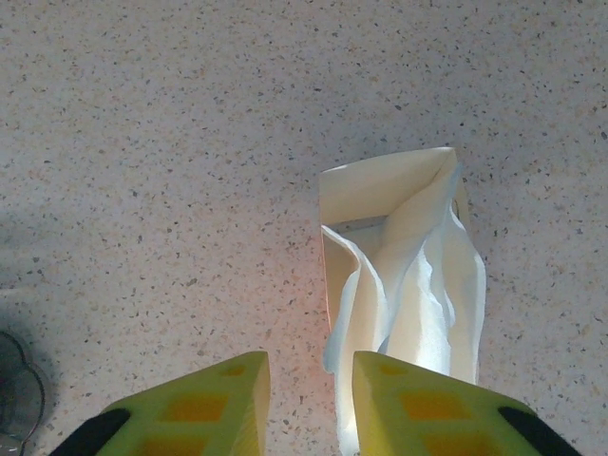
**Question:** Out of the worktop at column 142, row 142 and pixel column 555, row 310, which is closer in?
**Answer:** Pixel column 555, row 310.

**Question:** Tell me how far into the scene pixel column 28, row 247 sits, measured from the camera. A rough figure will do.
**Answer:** About 0.25 meters.

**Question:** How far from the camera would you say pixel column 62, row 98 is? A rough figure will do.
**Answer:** About 0.27 meters.

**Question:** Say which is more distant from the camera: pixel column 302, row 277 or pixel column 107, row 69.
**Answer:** Pixel column 107, row 69.

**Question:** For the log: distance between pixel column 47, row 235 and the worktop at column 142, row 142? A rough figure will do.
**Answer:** About 0.09 meters.

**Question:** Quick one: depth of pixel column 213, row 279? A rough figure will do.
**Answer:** About 0.24 meters.

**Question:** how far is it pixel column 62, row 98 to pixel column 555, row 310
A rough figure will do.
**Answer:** About 0.36 meters.

